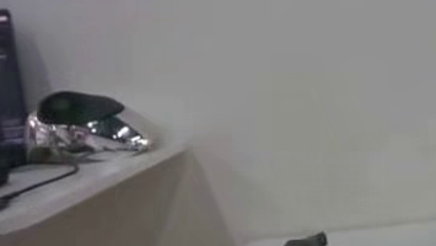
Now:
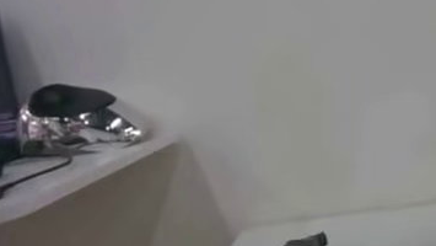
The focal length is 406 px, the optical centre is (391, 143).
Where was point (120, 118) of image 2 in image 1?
[128, 127]
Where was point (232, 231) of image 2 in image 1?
[237, 243]
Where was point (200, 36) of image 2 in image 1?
[210, 45]
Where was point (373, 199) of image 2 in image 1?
[380, 213]
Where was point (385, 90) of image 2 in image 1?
[394, 103]
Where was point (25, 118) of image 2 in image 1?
[33, 125]
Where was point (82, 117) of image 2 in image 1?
[90, 125]
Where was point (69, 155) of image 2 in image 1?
[75, 164]
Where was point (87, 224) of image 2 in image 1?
[92, 231]
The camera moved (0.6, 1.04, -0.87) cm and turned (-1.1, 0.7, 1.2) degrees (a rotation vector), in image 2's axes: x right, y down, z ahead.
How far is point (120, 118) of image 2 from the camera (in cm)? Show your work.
Same point in image 1: (128, 127)
Lens distortion: small
Corrected for the turn = (128, 127) rotated by (1.1, -0.7, -1.2) degrees = (120, 125)
Shift in y = 125 - 118 = 7 px, too small to triangulate
Estimated depth ≈ 65.9 cm
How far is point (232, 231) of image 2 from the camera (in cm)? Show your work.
Same point in image 1: (237, 243)
Lens distortion: small
Corrected for the turn = (237, 243) rotated by (1.1, -0.7, -1.2) degrees = (234, 238)
Shift in y = 238 - 231 = 7 px, too small to triangulate
Estimated depth ≈ 78.7 cm
